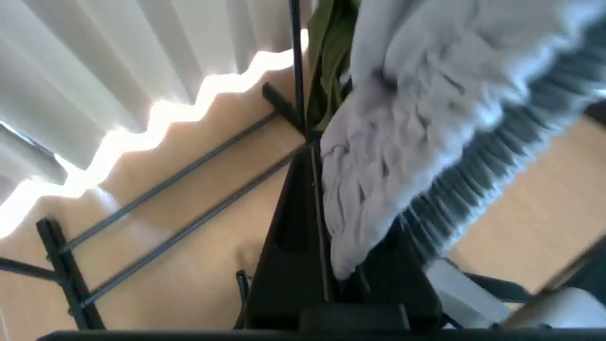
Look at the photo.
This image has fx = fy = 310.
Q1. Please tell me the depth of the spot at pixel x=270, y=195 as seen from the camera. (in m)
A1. 0.925

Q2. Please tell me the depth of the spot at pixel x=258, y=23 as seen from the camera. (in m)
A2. 1.027

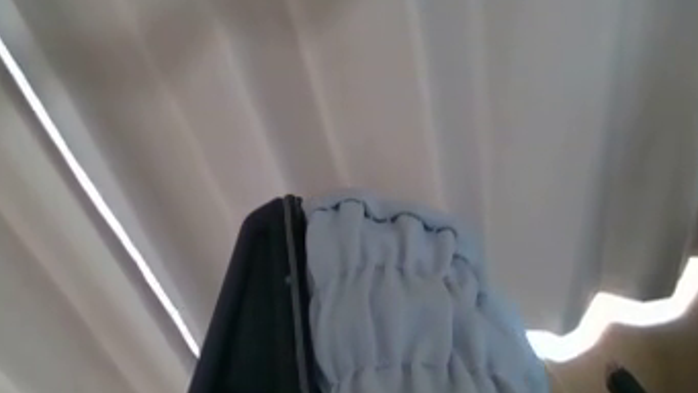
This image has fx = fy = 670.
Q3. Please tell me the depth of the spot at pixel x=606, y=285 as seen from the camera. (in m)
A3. 1.273

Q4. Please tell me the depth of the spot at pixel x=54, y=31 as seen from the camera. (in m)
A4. 0.613

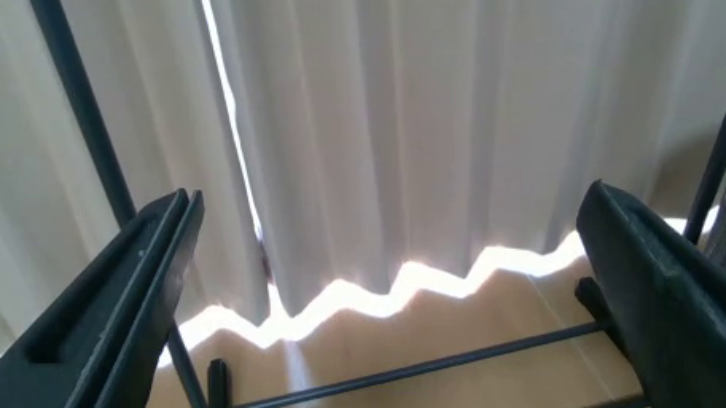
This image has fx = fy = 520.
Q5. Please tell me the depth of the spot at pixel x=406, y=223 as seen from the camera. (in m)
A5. 1.091

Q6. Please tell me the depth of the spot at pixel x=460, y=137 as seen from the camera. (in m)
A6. 0.975

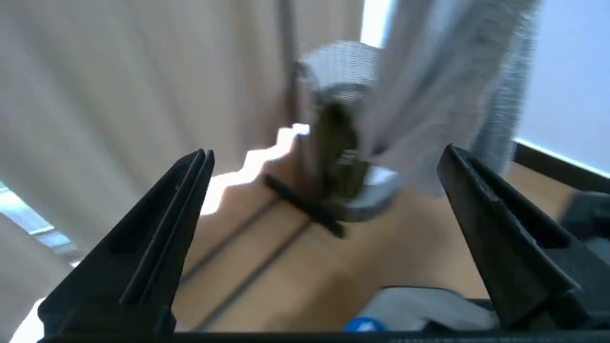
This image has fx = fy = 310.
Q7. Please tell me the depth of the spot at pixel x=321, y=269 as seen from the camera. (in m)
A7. 1.024

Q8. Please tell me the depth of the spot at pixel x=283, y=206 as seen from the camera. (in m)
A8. 1.201

